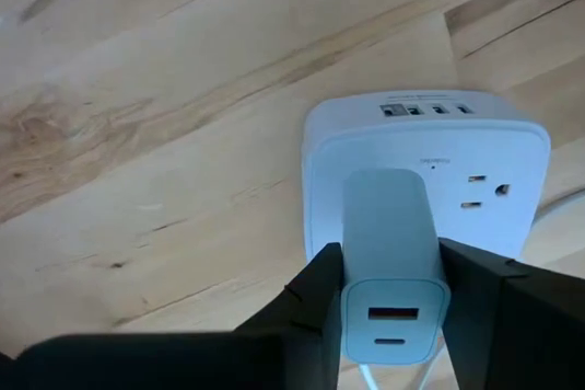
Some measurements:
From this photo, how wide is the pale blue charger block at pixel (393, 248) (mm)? Looks like 24 millimeters.
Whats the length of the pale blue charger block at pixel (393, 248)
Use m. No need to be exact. Roughly 0.06 meters at its longest.
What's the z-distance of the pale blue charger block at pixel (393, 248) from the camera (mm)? 88 millimeters.
